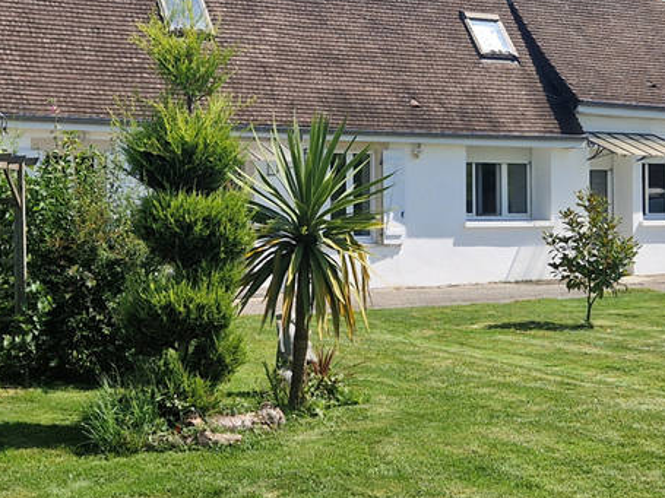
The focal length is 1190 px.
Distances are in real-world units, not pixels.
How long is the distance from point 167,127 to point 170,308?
1303 millimetres

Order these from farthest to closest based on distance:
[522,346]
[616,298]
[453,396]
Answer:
1. [616,298]
2. [522,346]
3. [453,396]

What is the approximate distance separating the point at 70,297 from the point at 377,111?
11.2 metres

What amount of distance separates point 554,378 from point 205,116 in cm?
424

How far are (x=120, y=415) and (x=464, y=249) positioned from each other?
14.5 meters

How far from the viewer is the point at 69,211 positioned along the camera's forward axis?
1110 centimetres

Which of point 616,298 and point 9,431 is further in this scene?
point 616,298

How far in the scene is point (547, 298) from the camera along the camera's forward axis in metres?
19.0

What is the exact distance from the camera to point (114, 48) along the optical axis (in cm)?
1999

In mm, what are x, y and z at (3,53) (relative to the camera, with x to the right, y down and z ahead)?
(-5294, -3150, 18955)

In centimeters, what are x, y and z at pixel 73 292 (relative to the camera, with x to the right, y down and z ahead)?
(-233, 39, 1077)

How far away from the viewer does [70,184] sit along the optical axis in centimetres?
1155

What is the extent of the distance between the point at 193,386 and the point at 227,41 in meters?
13.7

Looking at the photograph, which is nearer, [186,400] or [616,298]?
[186,400]

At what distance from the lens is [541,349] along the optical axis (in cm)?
1299

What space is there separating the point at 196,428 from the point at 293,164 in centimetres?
207

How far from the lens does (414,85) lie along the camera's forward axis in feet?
72.3

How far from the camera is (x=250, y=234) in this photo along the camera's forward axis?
28.4 ft

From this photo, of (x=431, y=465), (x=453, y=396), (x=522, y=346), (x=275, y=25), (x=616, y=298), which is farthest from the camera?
(x=275, y=25)

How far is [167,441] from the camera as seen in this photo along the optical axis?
8077 mm

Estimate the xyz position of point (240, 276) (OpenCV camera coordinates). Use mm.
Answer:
(-672, 198, 8703)

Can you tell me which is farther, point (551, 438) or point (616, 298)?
point (616, 298)

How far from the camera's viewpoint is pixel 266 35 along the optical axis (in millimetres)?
21670
